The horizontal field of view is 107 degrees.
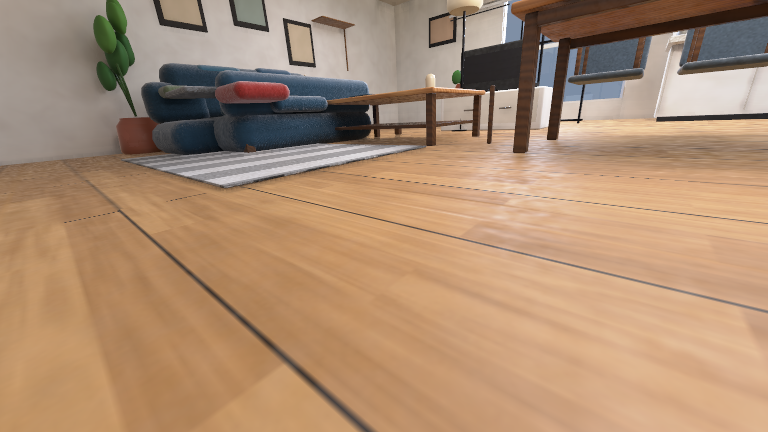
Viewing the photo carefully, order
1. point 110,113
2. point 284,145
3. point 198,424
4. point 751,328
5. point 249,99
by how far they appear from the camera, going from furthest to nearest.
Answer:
point 110,113
point 284,145
point 249,99
point 751,328
point 198,424

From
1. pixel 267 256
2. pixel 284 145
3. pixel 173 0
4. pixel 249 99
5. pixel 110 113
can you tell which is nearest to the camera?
pixel 267 256

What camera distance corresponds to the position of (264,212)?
826mm

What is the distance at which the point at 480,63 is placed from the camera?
380.2 cm

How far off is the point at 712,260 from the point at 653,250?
6.8 cm

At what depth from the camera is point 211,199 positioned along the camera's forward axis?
1012 millimetres

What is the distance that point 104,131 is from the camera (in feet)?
11.118

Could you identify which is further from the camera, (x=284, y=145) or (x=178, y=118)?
(x=178, y=118)

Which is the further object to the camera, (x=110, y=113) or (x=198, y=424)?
(x=110, y=113)

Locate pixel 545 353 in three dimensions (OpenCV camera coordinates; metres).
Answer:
(0.167, 0.142, 0.295)

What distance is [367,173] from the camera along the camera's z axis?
1.322 m

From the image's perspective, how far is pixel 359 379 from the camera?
278 mm

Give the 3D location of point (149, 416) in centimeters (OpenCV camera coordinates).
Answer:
(-20.9, 17.9, 25.4)

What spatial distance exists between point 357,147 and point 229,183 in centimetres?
133.6

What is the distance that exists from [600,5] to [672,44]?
329.2 cm

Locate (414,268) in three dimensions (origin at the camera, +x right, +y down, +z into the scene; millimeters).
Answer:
(51, 87, 475)

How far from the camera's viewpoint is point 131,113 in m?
3.541

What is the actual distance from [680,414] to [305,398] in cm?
31.4

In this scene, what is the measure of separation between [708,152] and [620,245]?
1425mm

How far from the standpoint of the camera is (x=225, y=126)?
2.474 meters

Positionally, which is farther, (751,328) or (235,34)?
(235,34)

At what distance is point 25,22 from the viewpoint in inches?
111.74

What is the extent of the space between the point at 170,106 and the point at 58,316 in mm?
3367
